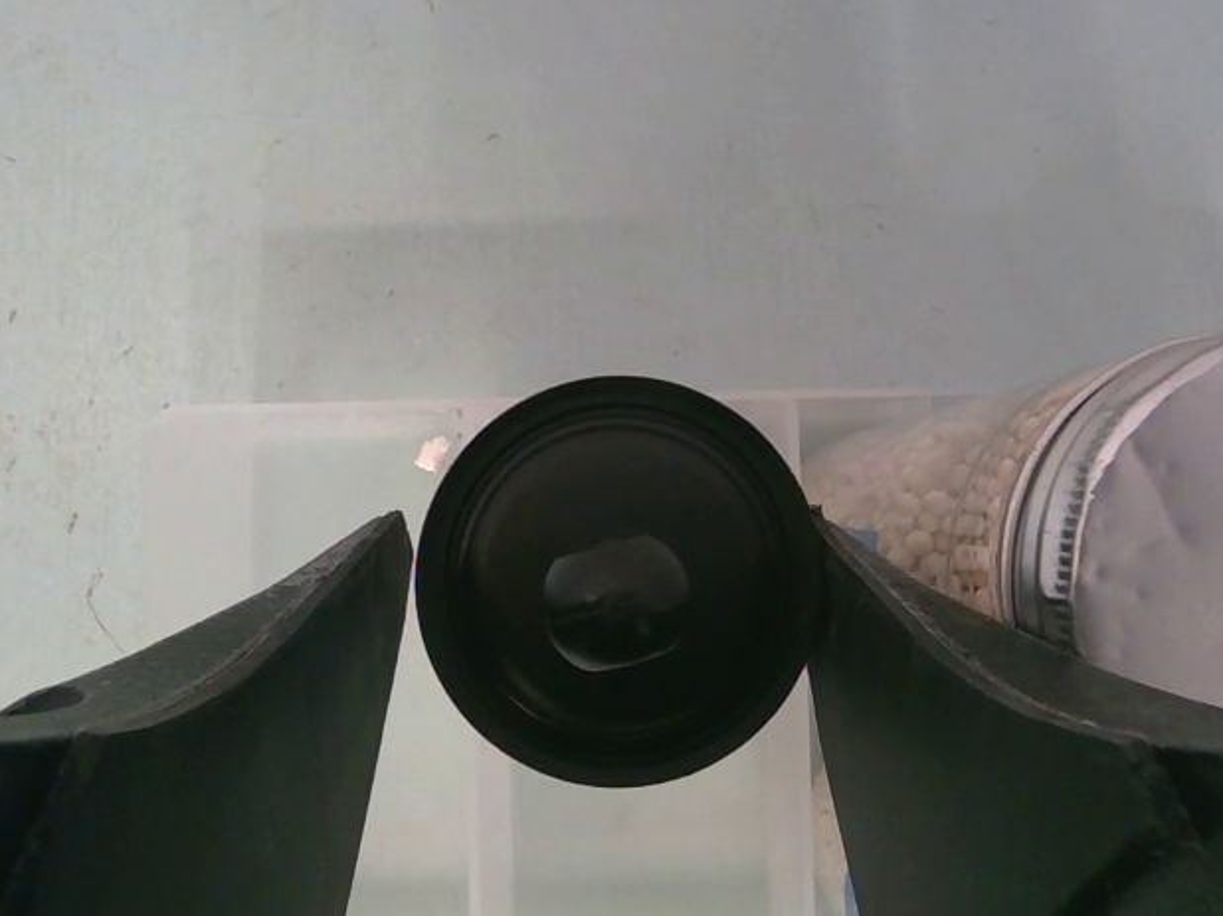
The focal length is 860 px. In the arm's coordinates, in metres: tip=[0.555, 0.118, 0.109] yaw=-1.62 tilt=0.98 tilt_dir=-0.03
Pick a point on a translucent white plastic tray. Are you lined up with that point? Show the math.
Translucent white plastic tray: at (493, 841)
Spot straight below the gripper: (599, 537)
Error right in the picture ≈ -0.033 m
Error up in the picture ≈ -0.086 m
Picture right, in the arm's axes = (cos(yaw), sin(yaw)) = (cos(-1.62), sin(-1.62)) = (-0.049, -0.999)
Picture up, in the arm's axes = (-sin(yaw), cos(yaw)) = (0.999, -0.049)
Move = error right * picture right + error up * picture up = -0.033 * (-0.049, -0.999) + (-0.086) * (0.999, -0.049) = (-0.084, 0.037) m
New position = tip + move = (0.555, 0.118) + (-0.084, 0.037) = (0.471, 0.155) m
Length of the move = sqrt((-0.084)^2 + 0.037^2) = 0.092 m
Lined up (within 0.02 m)? 0.092 >= 0.02, so no
